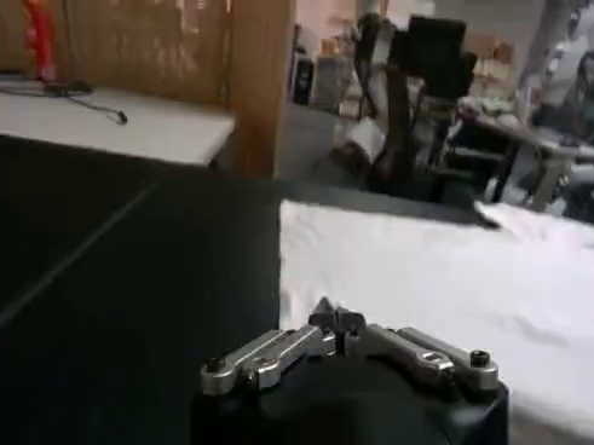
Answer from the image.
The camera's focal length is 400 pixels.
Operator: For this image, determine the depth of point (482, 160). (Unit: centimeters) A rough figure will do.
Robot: 378 centimeters.
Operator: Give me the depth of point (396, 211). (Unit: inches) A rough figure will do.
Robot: 25 inches.
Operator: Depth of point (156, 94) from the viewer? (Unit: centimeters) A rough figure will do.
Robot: 144 centimeters.
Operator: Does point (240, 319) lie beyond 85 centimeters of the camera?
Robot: No.
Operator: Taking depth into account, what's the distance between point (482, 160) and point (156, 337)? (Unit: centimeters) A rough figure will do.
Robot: 400 centimeters.
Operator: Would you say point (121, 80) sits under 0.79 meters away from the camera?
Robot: No.
